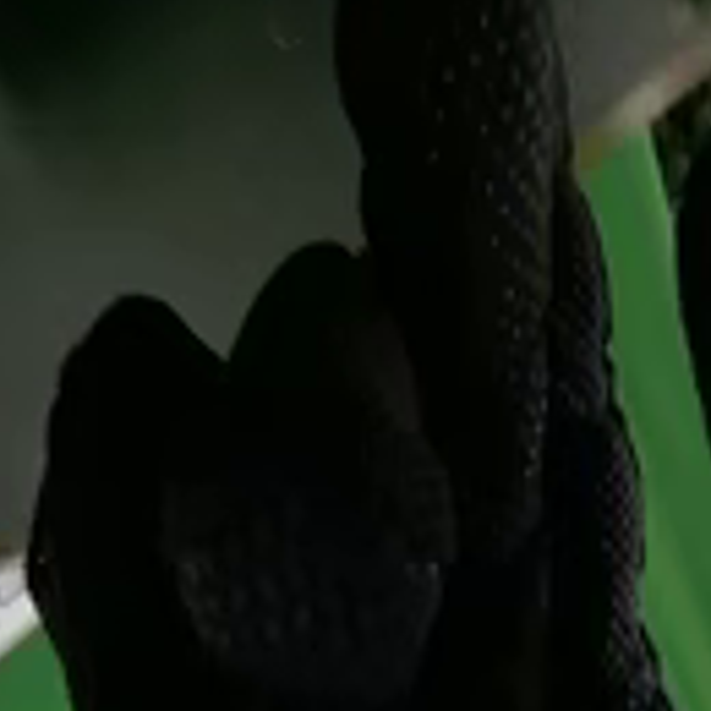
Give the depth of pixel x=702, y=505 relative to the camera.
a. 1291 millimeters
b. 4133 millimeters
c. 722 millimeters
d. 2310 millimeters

a.

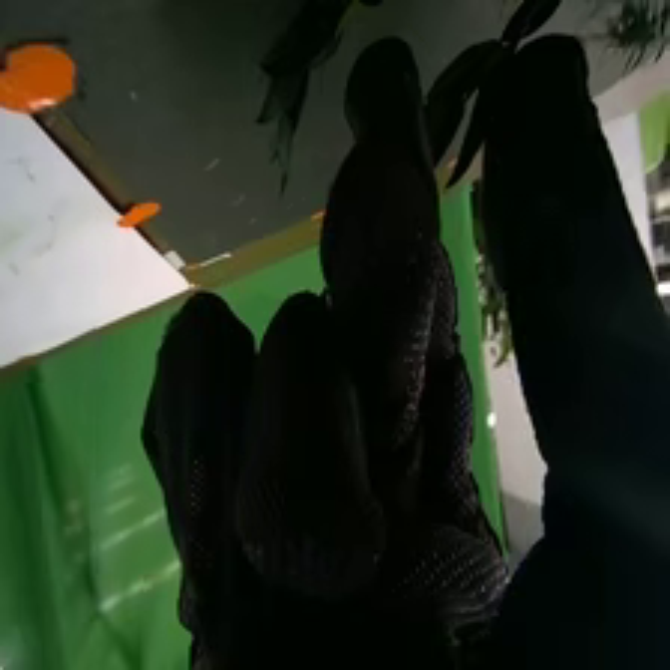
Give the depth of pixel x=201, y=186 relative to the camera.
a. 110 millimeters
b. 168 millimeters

b.

